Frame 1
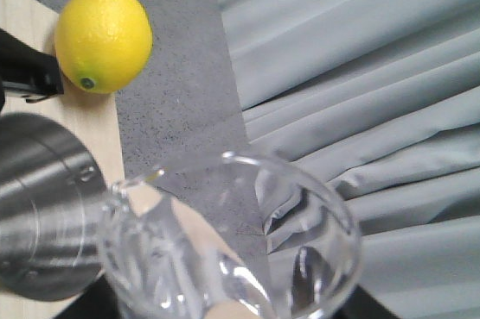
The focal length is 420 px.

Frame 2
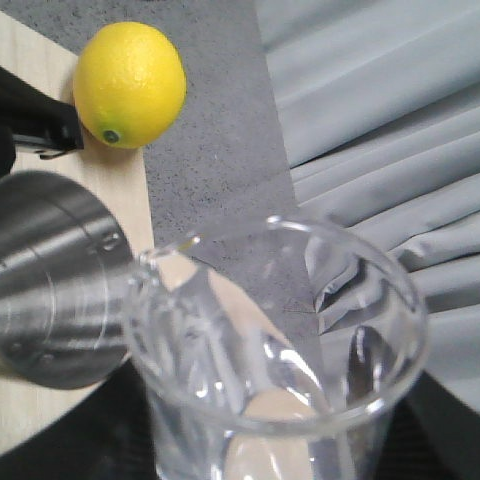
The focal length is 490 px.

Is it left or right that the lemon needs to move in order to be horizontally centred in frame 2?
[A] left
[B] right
B
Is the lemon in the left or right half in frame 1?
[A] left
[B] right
A
